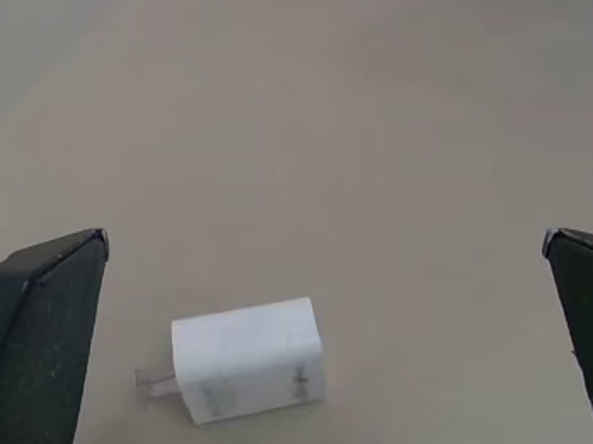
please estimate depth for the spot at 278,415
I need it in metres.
0.220 m
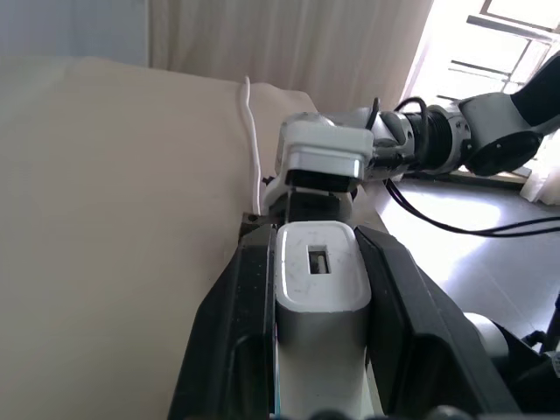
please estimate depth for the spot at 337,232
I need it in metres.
0.094 m
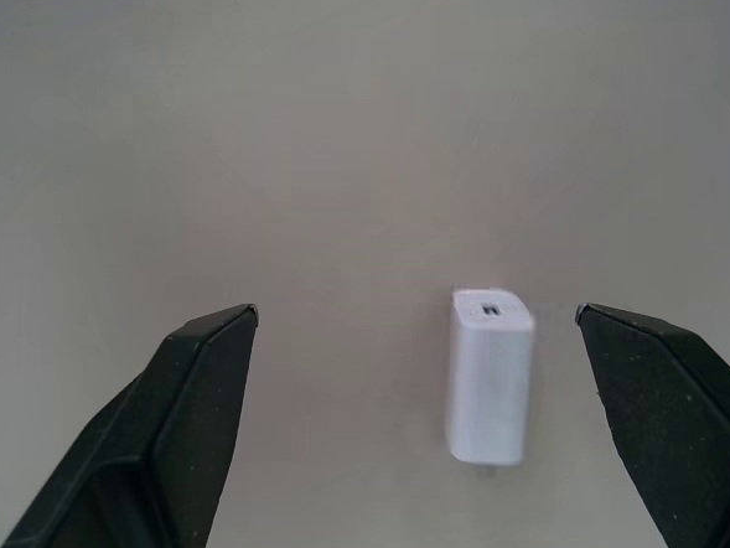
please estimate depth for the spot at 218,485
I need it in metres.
0.079 m
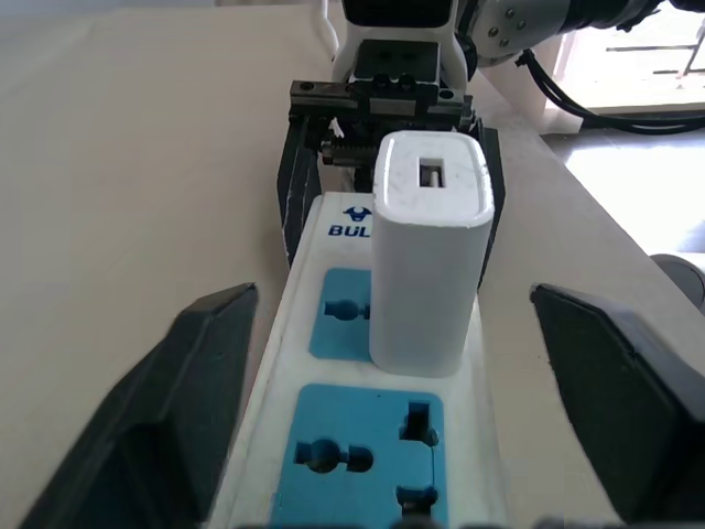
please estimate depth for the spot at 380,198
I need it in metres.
0.086 m
